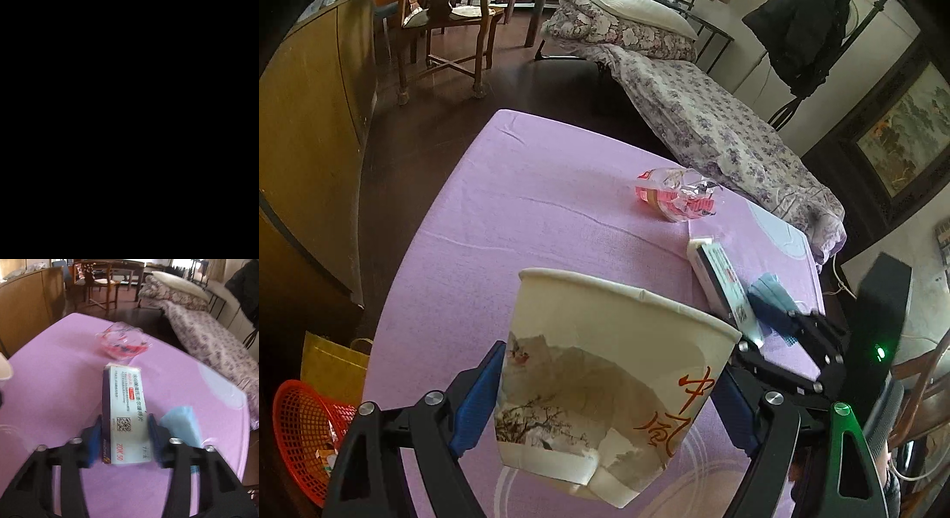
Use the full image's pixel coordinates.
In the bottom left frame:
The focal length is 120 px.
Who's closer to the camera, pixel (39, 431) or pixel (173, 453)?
pixel (173, 453)
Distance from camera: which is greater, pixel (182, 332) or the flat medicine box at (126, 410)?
pixel (182, 332)
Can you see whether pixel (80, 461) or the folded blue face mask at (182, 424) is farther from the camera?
folded blue face mask at (182, 424)
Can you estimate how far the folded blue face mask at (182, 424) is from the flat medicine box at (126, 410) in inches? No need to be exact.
2
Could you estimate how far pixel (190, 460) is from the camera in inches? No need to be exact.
2
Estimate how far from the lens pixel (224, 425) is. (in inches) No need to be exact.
6
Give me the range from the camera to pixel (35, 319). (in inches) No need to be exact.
22
